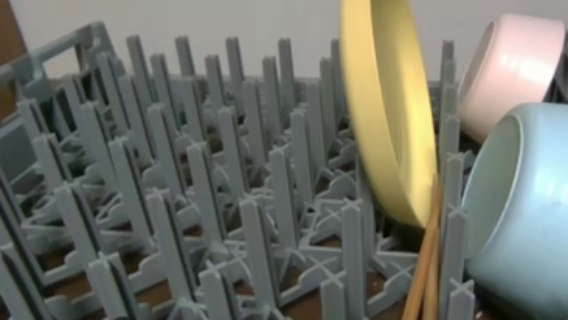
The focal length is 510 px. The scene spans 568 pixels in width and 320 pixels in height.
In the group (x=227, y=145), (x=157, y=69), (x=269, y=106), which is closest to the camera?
(x=227, y=145)

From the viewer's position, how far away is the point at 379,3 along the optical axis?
344 mm

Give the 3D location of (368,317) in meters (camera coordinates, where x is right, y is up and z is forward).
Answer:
(0.051, -0.095, 0.297)

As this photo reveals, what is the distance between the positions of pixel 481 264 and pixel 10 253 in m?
0.225

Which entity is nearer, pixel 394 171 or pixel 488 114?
pixel 394 171

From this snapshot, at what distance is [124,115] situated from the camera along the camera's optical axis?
54.0 centimetres

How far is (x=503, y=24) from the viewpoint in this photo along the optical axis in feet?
1.218

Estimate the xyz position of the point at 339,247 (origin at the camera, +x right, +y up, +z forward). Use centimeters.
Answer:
(3.9, -6.1, 34.7)

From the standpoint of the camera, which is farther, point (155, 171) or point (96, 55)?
point (96, 55)

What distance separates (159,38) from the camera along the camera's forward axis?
66.0 cm

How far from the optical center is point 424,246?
282 millimetres

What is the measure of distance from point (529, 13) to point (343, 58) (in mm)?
378

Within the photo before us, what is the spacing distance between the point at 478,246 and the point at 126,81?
423 mm

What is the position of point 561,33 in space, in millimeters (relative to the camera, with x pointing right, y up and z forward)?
(208, 96, 354)

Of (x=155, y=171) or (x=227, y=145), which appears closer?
(x=227, y=145)

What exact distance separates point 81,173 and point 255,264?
0.259 meters

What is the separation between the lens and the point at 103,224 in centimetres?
39.8

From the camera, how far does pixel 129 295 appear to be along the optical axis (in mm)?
252

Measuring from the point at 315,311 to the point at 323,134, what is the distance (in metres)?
0.193

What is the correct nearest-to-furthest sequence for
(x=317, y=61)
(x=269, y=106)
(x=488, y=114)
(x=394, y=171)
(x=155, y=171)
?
(x=394, y=171) < (x=488, y=114) < (x=155, y=171) < (x=269, y=106) < (x=317, y=61)

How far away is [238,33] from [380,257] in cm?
38.8

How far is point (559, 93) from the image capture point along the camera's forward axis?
418 mm

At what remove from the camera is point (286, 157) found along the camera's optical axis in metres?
0.314
